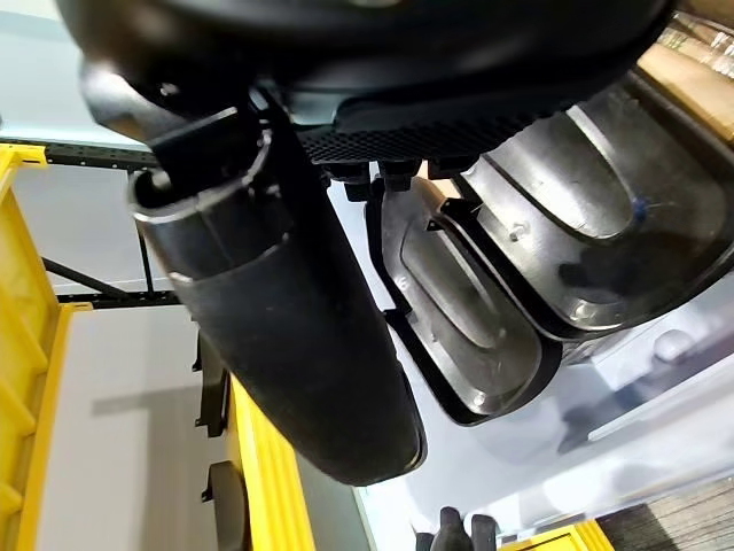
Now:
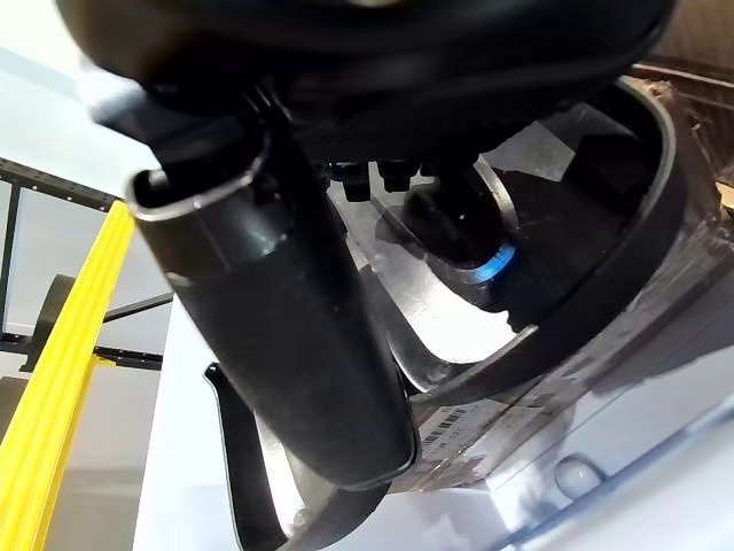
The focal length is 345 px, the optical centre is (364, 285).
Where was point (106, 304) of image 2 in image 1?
hidden
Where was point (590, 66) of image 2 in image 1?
on the gripper
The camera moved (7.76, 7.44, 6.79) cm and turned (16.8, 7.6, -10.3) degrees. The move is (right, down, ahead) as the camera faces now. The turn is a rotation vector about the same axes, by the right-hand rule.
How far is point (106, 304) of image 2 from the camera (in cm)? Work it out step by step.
Match in image 1: hidden, so can't triangulate
Estimated depth: about 61.0 cm
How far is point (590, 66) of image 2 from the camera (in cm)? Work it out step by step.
Match in image 1: it moves with the camera, so can't triangulate
Estimated depth: about 4.8 cm
